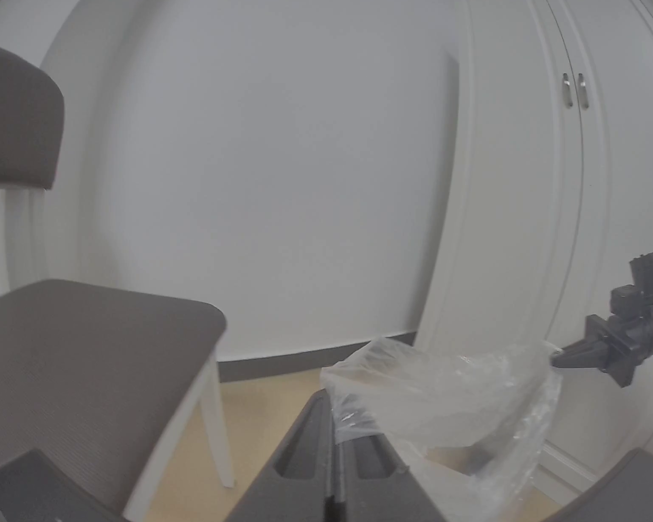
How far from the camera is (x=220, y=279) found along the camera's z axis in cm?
59.7

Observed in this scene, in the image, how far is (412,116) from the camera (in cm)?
77.1

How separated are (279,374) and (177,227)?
60.1 centimetres

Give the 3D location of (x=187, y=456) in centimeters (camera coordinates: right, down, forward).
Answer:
(-34.2, 45.6, 35.0)

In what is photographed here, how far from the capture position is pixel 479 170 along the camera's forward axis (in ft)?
1.843

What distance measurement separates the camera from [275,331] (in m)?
0.712

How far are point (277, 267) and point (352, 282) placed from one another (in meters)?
0.291

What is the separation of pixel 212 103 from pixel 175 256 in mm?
418

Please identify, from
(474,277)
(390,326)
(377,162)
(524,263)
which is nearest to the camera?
(524,263)

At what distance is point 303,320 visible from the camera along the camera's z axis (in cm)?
75.5

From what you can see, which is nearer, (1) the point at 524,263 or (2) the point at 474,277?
(1) the point at 524,263

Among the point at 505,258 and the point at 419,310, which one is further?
the point at 419,310

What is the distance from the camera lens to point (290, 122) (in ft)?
1.936

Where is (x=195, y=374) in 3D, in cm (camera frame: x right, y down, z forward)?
(-11.4, 9.5, 15.9)

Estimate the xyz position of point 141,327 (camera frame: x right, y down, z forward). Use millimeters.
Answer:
(-182, 61, 171)

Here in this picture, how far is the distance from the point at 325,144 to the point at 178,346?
669mm

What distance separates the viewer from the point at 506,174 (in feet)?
1.592

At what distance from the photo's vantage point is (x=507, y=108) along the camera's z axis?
1.503 ft

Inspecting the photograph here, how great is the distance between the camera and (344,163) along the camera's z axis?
0.696 meters

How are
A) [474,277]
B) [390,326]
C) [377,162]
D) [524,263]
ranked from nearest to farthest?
1. [524,263]
2. [474,277]
3. [377,162]
4. [390,326]

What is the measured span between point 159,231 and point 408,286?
0.958 m

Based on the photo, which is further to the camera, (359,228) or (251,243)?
(359,228)

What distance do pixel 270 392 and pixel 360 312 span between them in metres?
0.456
